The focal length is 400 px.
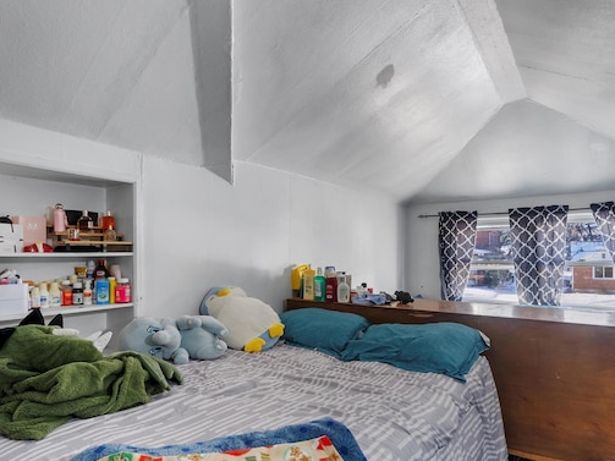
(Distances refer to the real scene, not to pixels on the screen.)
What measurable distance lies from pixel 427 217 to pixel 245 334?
128 inches

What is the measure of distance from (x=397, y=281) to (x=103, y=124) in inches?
144

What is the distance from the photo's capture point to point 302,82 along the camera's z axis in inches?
83.7

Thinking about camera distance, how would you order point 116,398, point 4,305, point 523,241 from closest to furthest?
point 116,398
point 4,305
point 523,241

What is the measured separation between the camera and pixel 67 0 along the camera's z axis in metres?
1.31

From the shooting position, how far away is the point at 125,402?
1.34 metres

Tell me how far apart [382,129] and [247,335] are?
5.55 feet

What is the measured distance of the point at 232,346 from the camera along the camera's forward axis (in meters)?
2.25

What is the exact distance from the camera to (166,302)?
2.27m

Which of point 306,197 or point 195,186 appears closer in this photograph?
point 195,186

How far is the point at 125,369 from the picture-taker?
1409mm

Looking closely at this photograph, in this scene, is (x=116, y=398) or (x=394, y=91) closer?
(x=116, y=398)

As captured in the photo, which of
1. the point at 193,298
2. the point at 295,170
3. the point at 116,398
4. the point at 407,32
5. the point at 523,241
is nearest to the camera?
the point at 116,398

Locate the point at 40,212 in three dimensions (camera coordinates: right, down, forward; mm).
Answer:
(-1355, -93, 1966)

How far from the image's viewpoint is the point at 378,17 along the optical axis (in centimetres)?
187

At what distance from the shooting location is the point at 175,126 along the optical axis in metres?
2.06

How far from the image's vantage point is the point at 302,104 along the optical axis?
2.31 metres

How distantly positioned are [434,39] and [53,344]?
223 cm

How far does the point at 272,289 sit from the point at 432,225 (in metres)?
2.64

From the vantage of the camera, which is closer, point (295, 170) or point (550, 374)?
point (550, 374)

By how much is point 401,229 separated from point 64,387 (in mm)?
4141

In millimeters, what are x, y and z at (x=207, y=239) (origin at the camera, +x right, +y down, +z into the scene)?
(-639, 55, 2498)

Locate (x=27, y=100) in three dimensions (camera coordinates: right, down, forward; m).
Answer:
(-1.15, -0.53, 1.60)
